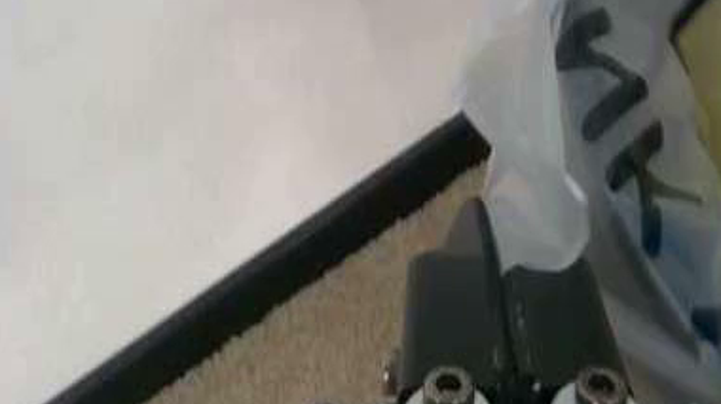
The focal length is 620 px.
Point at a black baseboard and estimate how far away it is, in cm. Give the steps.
Position in the image: (209, 327)
Edges: (131, 344), (161, 387)
Apparent size = √((161 - 131)² + (387 - 344)²) = 52 px
Real size ≈ 4.0 cm
Depth = focal length × real size / apparent size = 620 × 4.0 / 52 = 47.7 cm
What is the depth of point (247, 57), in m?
0.39
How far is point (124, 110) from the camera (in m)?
0.37
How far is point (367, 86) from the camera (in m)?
0.45
